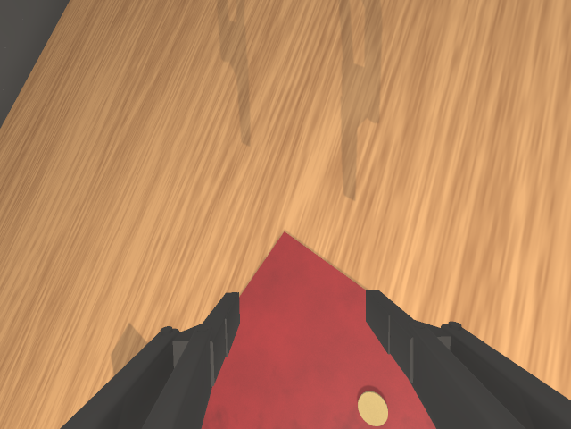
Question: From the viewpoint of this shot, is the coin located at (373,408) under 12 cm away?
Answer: no

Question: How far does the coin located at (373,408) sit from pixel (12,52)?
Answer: 86.1 cm

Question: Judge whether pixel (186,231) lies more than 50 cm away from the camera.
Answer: no

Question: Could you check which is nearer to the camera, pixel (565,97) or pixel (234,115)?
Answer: pixel (565,97)

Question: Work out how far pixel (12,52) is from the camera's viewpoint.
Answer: 50.4 cm

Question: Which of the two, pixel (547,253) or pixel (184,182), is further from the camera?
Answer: pixel (184,182)

